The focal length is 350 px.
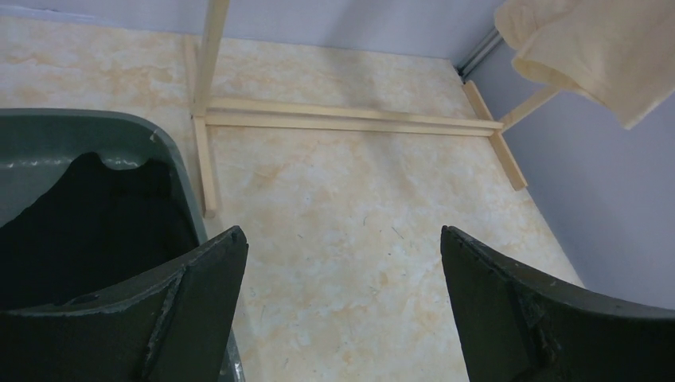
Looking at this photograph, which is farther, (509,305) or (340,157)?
(340,157)

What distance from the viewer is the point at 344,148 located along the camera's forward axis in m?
0.538

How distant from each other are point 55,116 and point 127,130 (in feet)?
0.189

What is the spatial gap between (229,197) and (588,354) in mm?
401

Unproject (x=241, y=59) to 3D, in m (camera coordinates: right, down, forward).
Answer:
(-0.157, -0.204, 0.529)

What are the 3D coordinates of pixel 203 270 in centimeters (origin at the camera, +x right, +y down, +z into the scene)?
(-4.3, 2.4, 10.4)

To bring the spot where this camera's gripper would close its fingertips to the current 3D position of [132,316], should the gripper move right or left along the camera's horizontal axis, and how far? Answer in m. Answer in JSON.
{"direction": "left", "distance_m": 0.043}

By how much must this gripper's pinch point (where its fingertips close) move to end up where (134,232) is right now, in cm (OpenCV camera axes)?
(-19.6, 2.0, 17.0)

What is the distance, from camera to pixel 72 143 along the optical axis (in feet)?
1.116

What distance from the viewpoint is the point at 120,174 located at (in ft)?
1.163

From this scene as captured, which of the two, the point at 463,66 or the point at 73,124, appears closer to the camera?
the point at 73,124

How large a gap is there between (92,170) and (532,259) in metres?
0.666

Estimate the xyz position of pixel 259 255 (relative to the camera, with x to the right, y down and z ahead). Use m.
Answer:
(-0.098, 0.075, 0.401)

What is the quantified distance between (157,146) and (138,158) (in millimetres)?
36

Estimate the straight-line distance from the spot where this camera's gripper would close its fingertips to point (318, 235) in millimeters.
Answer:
302

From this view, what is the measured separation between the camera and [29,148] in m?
0.326

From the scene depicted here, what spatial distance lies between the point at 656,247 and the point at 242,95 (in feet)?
2.483

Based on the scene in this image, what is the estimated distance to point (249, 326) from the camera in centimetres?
36.0

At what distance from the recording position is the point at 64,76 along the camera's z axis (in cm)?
39.6

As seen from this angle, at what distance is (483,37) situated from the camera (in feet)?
2.620

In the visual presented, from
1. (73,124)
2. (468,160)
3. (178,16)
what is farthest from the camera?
(468,160)

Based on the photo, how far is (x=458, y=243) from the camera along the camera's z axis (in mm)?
128

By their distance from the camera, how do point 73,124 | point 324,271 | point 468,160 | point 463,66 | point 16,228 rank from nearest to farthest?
point 16,228 → point 73,124 → point 324,271 → point 468,160 → point 463,66

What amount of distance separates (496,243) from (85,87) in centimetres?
63.7

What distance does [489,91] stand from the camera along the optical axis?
0.829 meters

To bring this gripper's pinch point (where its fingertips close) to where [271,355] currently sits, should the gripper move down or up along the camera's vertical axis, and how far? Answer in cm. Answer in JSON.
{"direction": "down", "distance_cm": 15.2}

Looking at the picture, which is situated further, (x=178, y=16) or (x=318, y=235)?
(x=178, y=16)
